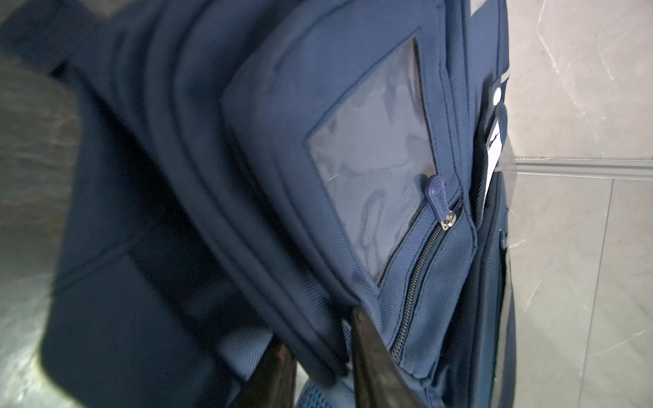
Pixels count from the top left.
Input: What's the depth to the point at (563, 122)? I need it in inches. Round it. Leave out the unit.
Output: 19
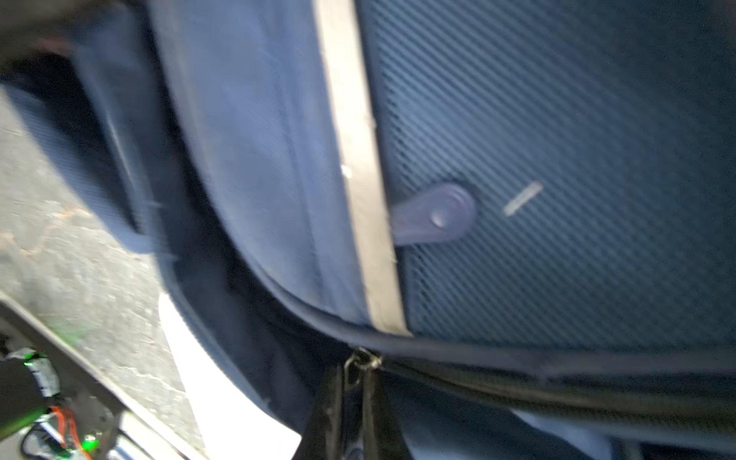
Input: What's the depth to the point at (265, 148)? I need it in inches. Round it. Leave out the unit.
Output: 3
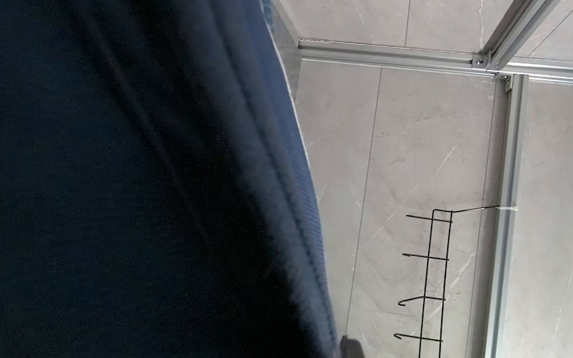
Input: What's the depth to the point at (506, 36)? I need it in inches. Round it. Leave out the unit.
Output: 21
